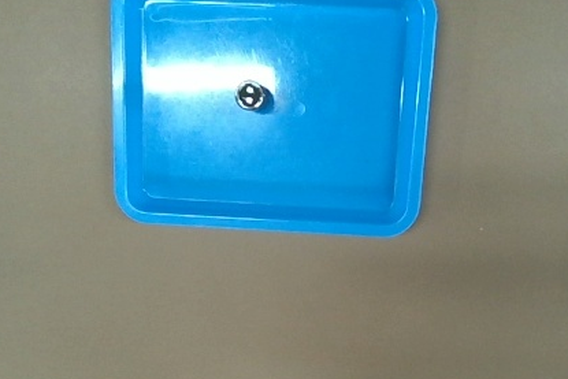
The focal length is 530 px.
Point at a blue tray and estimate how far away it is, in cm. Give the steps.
Pixel: (273, 92)
Endpoints: (114, 95), (427, 109)
Size in the image = √((427 − 114)² + (109 − 95)²) = 313 px
True size ≈ 32.8 cm
Depth = focal length × true size / size in the image = 530 × 32.8 / 313 = 55.5 cm
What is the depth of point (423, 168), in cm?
59.1
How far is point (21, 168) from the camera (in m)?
0.605
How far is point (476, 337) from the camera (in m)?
0.629
